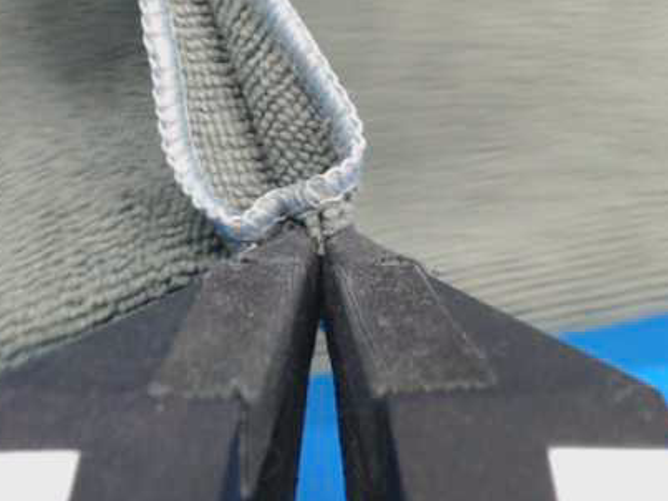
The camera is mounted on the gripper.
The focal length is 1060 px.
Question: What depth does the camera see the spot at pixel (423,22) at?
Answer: Estimated at 8.8 inches.

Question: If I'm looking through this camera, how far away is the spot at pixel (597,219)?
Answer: About 8.1 inches from the camera.

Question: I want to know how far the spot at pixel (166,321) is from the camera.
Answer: Looks like 3.8 inches.

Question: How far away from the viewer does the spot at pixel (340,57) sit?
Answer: Looks like 8.7 inches.

